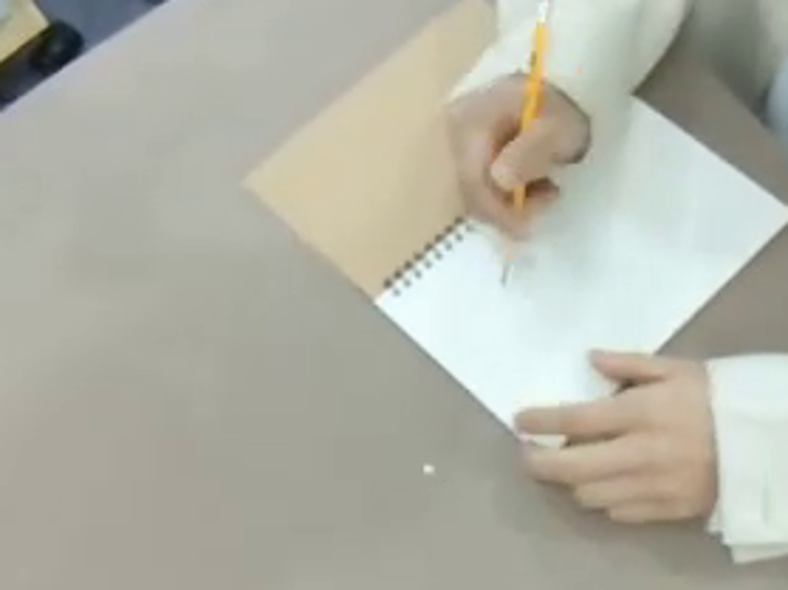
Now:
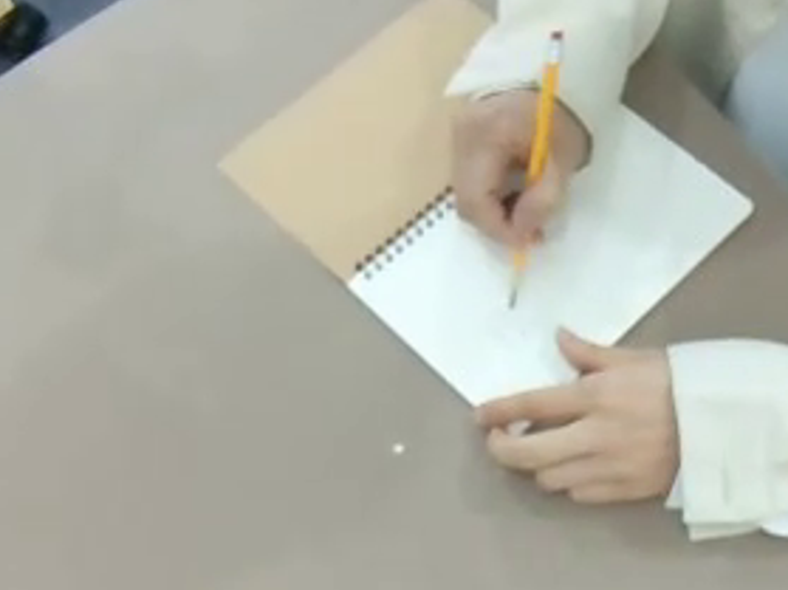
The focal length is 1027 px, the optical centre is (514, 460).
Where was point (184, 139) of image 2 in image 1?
[210, 154]
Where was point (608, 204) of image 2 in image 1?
[642, 214]
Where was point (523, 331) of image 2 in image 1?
[557, 346]
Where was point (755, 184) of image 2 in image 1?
out of view
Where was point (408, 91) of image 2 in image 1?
[436, 101]
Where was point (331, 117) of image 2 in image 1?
[359, 129]
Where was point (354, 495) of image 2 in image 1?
[384, 516]
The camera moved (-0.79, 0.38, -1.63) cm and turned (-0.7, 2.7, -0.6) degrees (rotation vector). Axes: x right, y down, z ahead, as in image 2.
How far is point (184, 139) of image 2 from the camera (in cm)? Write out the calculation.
Same point in image 1: (210, 154)
Lens distortion: too large to triangulate
Depth ~ 64.6 cm
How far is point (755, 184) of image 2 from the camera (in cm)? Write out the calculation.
Same point in image 1: out of view, so can't triangulate
Depth ~ 60.3 cm
